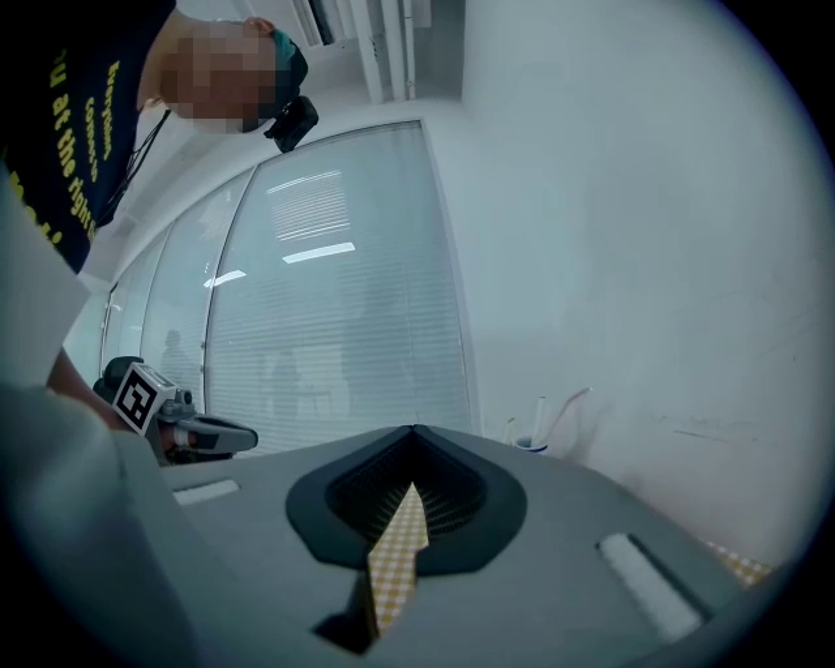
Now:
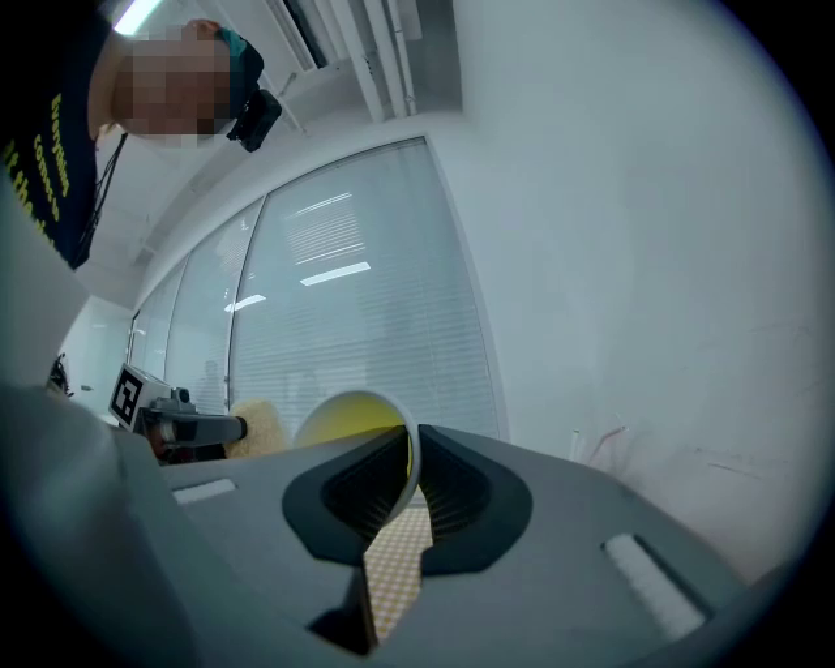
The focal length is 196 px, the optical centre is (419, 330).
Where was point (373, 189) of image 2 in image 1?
[364, 174]
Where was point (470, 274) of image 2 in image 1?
[450, 260]
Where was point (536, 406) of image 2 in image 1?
[508, 389]
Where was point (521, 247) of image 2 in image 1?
[501, 239]
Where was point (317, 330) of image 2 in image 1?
[296, 307]
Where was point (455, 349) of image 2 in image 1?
[432, 330]
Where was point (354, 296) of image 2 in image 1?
[335, 275]
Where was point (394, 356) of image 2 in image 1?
[371, 335]
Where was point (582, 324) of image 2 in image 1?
[555, 314]
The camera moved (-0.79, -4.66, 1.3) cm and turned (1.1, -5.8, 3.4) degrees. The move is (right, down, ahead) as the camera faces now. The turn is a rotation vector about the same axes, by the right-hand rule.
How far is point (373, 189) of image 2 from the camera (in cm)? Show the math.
In image 1: (364, 174)
Lens distortion: too large to triangulate
Depth ~ 76.0 cm
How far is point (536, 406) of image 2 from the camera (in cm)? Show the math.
In image 1: (508, 389)
Lens distortion: too large to triangulate
Depth ~ 46.1 cm
